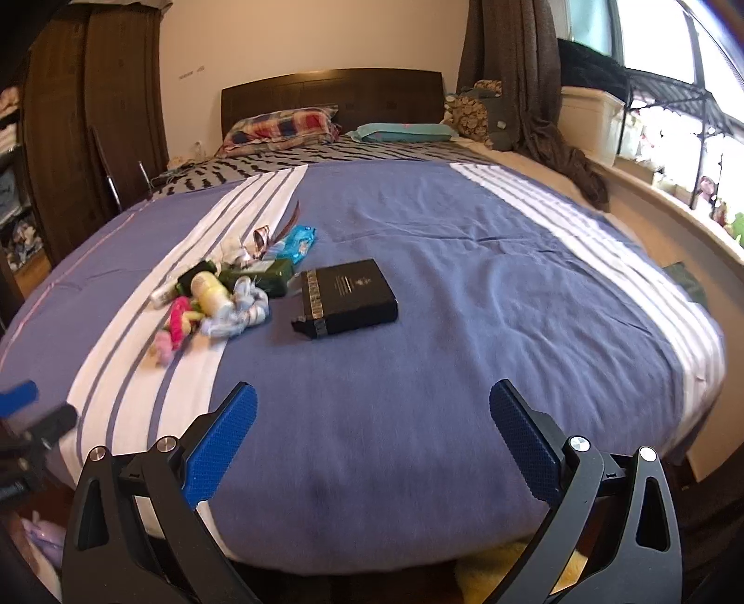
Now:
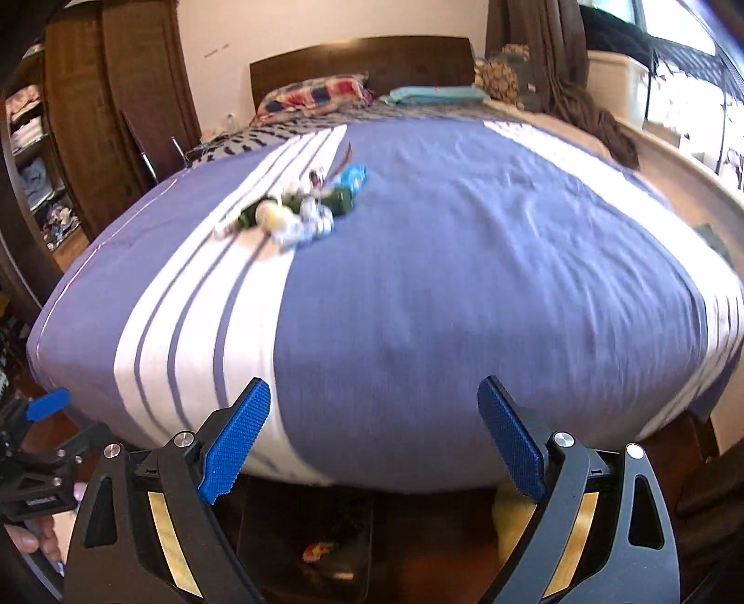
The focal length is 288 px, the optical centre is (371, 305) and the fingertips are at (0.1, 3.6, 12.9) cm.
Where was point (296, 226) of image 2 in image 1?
[226, 314]
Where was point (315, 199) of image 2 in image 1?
[251, 277]
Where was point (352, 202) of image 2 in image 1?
[293, 277]
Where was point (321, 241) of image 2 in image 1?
[255, 330]
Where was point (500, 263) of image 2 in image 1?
[455, 367]
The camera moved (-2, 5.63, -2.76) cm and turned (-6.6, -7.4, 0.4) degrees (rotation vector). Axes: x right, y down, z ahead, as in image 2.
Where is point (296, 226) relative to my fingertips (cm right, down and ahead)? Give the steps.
Same point in image 1: (226, 314)
Lens distortion: too large to triangulate
Depth ≈ 26.2 cm
Right of the camera ≈ -7.3 cm
Down from the camera ≈ -7.6 cm
From the fingertips = (right, down, depth) - fingertips = (-7.3, -7.6, 26.2) - (0.1, 3.6, 12.9) = (-7.4, -11.2, 13.3) cm
If I closed now, would that point be between the fingertips? no
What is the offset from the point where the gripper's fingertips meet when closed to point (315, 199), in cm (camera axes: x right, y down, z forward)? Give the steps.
Same point in image 1: (251, 277)
Lens distortion: too large to triangulate
Depth ≈ 29.8 cm
Right of the camera ≈ -6.2 cm
Down from the camera ≈ -11.8 cm
From the fingertips = (right, down, depth) - fingertips = (-6.2, -11.8, 29.8) - (0.1, 3.6, 12.9) = (-6.3, -15.4, 16.9) cm
If I closed now, would that point be between the fingertips? no
